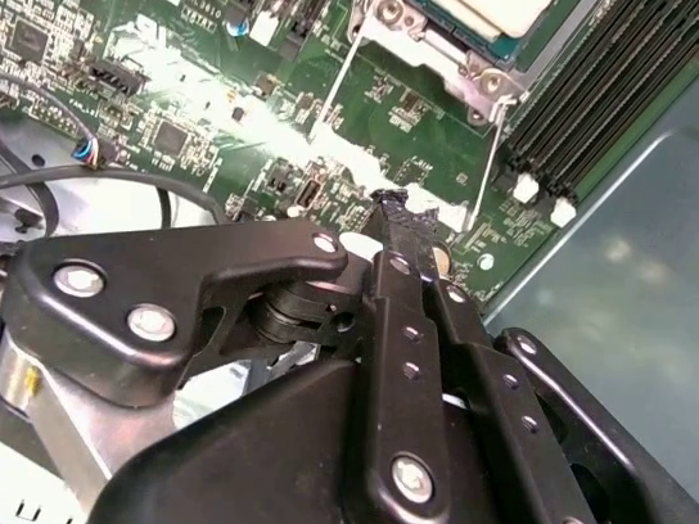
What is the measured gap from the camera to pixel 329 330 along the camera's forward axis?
11.4cm

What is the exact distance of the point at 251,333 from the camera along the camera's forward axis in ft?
0.36

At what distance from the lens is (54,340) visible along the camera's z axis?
0.217ft

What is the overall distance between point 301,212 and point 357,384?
15.1 centimetres

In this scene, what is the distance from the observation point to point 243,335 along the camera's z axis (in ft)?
0.35

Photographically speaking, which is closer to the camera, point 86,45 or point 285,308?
point 285,308

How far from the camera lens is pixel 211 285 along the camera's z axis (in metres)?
0.09

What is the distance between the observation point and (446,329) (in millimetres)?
112

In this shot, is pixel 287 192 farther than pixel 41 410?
Yes

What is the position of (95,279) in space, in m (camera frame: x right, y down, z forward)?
(-0.036, 0.002, 0.072)

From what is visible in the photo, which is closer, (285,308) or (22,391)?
(22,391)

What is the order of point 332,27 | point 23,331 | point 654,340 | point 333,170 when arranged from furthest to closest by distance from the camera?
1. point 333,170
2. point 332,27
3. point 654,340
4. point 23,331

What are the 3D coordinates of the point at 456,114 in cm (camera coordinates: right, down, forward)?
(4.3, -5.8, 20.3)

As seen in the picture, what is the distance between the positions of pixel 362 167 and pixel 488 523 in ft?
0.54

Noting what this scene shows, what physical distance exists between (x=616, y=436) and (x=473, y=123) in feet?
0.45

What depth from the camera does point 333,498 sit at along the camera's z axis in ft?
0.20

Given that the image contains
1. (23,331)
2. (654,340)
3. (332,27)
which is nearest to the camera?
(23,331)

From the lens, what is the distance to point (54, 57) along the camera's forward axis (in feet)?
0.63

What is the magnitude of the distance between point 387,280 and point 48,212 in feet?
0.54

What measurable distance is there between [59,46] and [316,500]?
0.20 meters

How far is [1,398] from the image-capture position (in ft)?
0.25

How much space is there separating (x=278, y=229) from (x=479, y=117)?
0.407ft

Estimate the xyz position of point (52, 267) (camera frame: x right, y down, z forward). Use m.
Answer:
(-0.041, 0.001, 0.070)
